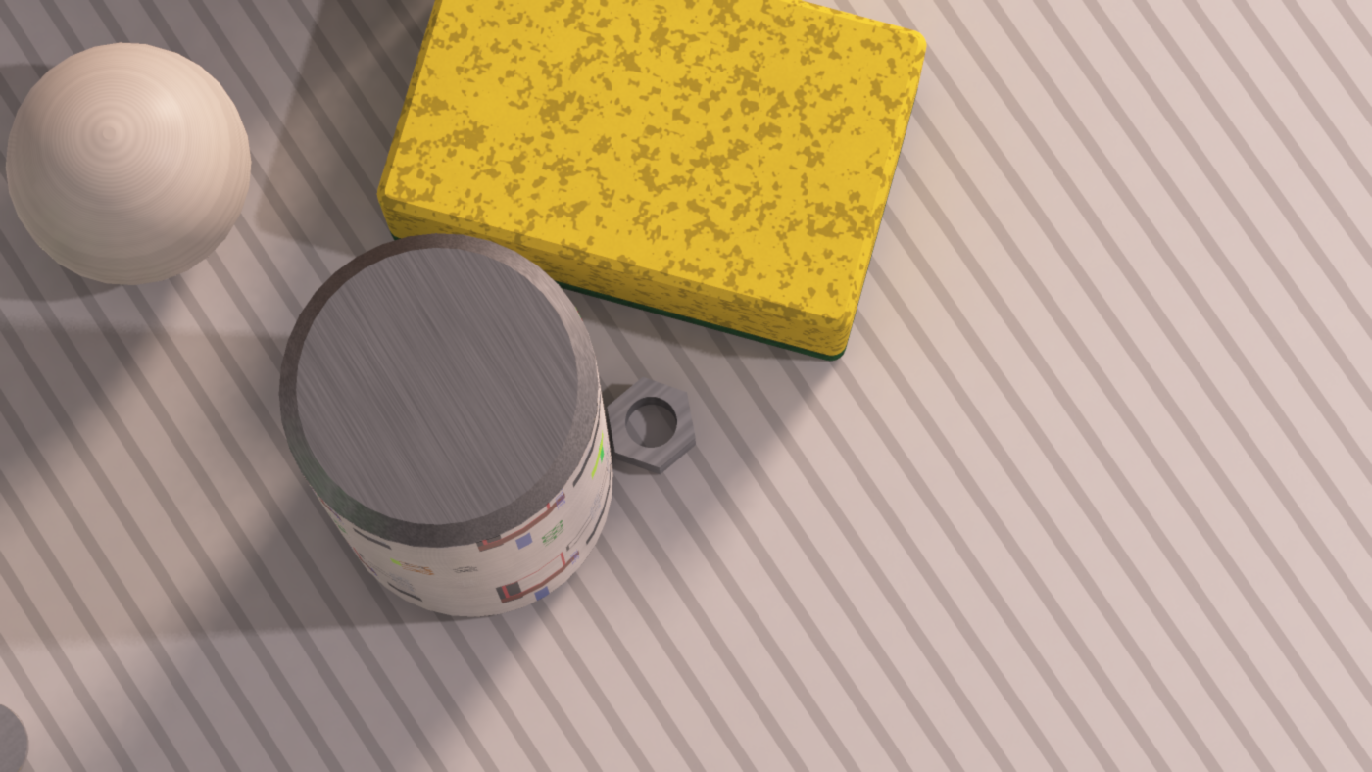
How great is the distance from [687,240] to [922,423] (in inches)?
3.05

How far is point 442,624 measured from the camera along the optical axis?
86.3 centimetres

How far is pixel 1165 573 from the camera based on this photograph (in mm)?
864

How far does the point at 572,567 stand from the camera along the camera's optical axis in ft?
2.80

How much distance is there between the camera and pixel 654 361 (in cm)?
87.5

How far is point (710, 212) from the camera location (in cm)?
84.1

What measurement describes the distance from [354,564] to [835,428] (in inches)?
4.69

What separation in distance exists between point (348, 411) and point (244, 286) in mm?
138

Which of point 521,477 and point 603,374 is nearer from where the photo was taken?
point 521,477

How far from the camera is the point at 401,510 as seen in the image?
0.74 metres

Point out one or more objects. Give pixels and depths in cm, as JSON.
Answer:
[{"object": "sponge", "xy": [664, 152], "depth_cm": 84.3}, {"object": "nut", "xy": [646, 397], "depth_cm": 86.3}]

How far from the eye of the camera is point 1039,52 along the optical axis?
0.89m

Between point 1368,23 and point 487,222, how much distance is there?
0.734ft

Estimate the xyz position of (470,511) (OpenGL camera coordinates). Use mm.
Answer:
(-44, -26, -745)

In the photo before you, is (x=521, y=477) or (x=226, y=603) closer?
(x=521, y=477)

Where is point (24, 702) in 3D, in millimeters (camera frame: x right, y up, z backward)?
(-156, -75, -860)

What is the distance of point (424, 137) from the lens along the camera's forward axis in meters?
0.84
